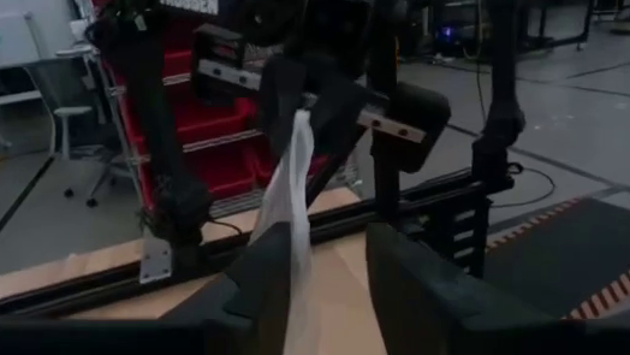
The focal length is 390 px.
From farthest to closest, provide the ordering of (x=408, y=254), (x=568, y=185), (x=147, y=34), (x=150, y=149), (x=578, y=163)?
(x=578, y=163) → (x=568, y=185) → (x=150, y=149) → (x=147, y=34) → (x=408, y=254)

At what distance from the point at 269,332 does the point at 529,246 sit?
2.016 meters

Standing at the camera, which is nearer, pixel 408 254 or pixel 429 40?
pixel 408 254

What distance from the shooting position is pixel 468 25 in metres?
5.339

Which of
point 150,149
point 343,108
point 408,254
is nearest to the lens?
point 408,254

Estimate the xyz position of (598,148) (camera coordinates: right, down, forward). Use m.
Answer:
(1.918, -0.196, 2.728)

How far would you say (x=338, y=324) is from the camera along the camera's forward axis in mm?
515

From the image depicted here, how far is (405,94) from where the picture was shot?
0.281 metres

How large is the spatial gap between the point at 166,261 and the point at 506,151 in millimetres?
658

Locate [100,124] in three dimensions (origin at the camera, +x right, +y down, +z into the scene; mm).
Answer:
(-1586, -390, 2772)

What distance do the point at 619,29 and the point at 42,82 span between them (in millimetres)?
7264

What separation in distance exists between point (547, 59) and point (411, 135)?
5794 mm

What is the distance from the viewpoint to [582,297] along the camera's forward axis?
149.9 cm

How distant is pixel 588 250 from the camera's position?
1.743 m

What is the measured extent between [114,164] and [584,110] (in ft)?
12.923

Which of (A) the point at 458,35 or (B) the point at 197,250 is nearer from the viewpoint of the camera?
(B) the point at 197,250

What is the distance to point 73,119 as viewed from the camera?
8.703 feet

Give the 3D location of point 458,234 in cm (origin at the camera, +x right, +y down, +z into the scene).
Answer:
(28.0, 11.1, 77.9)

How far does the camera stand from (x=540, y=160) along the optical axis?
2667mm

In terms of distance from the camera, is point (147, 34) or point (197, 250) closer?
point (147, 34)

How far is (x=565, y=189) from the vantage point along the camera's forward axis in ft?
7.503

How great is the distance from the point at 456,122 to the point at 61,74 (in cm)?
319.3

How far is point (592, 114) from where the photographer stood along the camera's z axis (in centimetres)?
333.5
